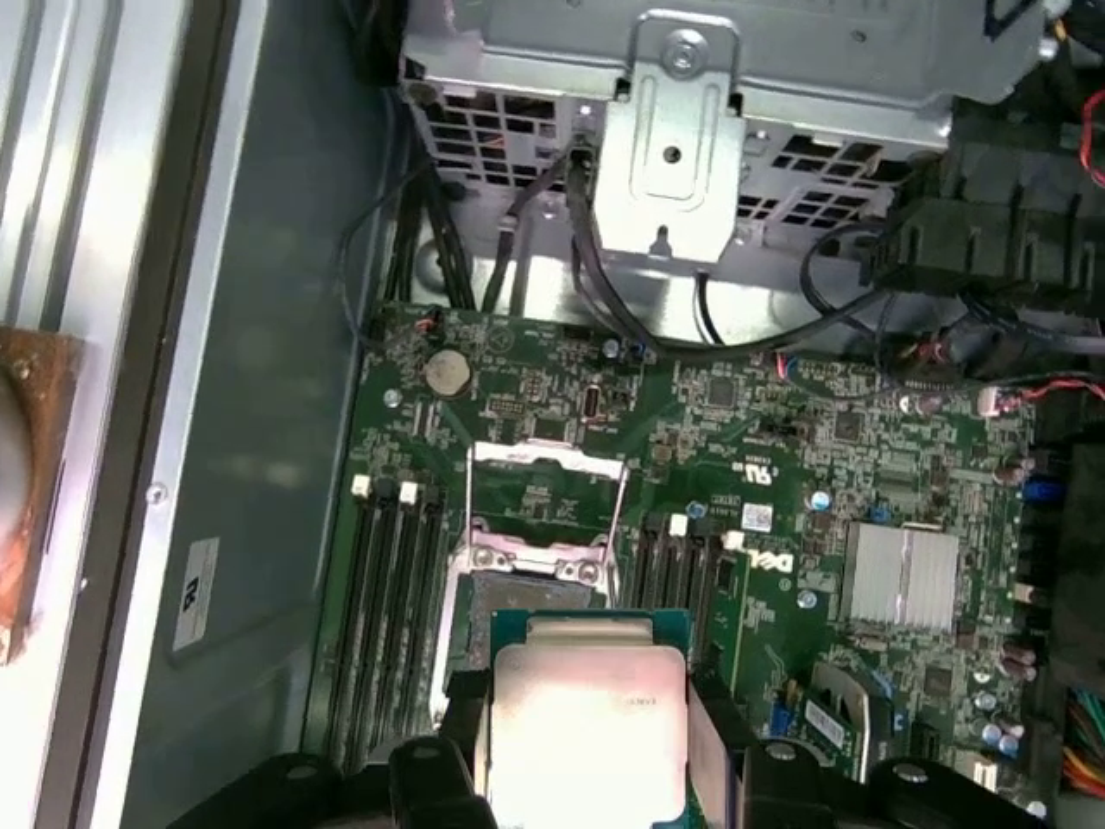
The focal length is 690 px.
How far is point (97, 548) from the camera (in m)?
0.155
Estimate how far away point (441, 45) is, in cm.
23.8
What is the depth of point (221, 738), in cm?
22.6
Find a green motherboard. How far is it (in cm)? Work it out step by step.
Position in the image: (834, 539)
Endpoints: (333, 534), (1014, 566)
Apparent span = √((1014 − 333)² + (566 − 534)²) = 682 px
Actual span ≈ 30.2 cm
Depth = focal length × actual span ÷ apparent span = 690 × 30.2 ÷ 682 = 30.6 cm
